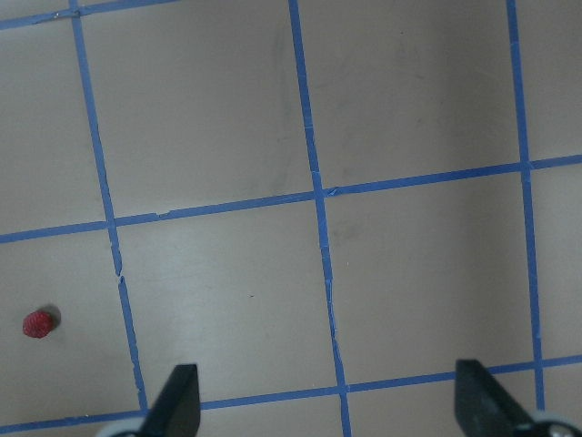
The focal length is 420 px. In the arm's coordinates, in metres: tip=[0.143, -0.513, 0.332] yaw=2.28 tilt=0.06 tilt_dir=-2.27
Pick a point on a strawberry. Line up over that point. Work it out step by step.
Strawberry: at (37, 323)
Going straight down, the gripper lands at: (308, 256)
Offset right in the picture ≈ -0.311 m
Offset up in the picture ≈ -0.069 m
Picture right, in the arm's axes = (cos(yaw), sin(yaw)) = (cos(2.28), sin(2.28)) = (-0.651, 0.759)
Picture up, in the arm's axes = (-sin(yaw), cos(yaw)) = (-0.759, -0.651)
Move = offset right * picture right + offset up * picture up = -0.311 * (-0.651, 0.759) + (-0.069) * (-0.759, -0.651) = (0.255, -0.191) m
Target = tip + move = (0.143, -0.513) + (0.255, -0.191) = (0.398, -0.704) m
Length of the move = sqrt(0.255^2 + (-0.191)^2) = 0.319 m
Lined up before the move (within 0.02 m)? 0.319 >= 0.02, so no
